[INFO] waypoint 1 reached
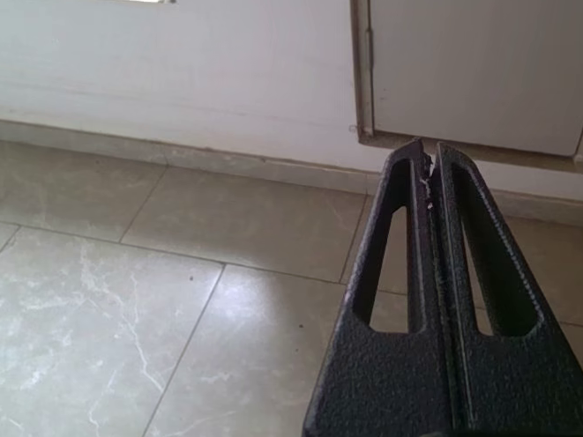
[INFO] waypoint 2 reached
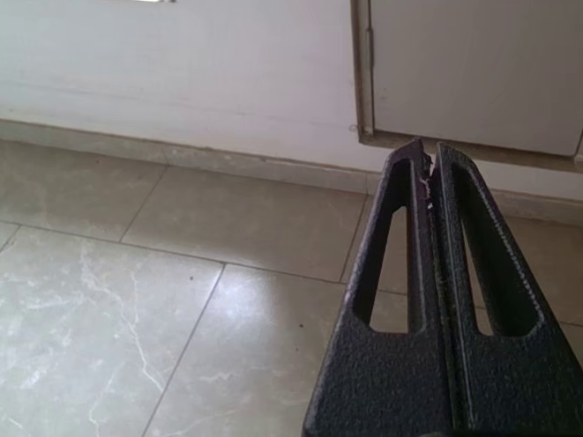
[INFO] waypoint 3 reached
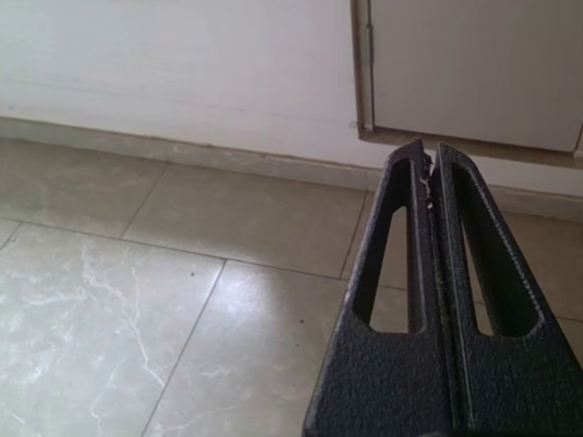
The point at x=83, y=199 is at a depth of 1.6 meters.
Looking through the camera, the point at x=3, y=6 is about 1.5 meters away.
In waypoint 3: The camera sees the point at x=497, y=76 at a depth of 1.2 meters.
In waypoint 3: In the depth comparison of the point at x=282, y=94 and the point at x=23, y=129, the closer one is the point at x=282, y=94.
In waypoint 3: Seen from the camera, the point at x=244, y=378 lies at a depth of 1.3 meters.
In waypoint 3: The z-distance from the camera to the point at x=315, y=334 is 1.3 meters.
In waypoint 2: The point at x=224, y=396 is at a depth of 1.2 meters.
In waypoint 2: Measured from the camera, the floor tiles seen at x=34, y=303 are 1.5 meters away.
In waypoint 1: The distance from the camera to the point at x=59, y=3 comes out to 1.4 meters.
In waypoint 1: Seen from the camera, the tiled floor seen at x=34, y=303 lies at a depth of 1.5 meters.
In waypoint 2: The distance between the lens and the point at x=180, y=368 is 1.3 meters.
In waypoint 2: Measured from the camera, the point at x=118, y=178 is 1.7 meters away.
